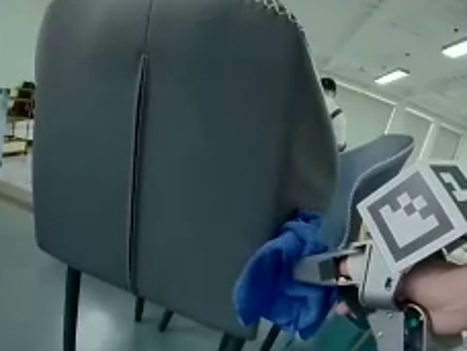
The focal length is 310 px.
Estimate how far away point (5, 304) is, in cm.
90.0
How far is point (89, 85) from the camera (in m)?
0.319
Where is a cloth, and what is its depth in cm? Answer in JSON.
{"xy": [269, 292], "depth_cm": 34.2}
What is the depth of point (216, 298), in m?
0.403
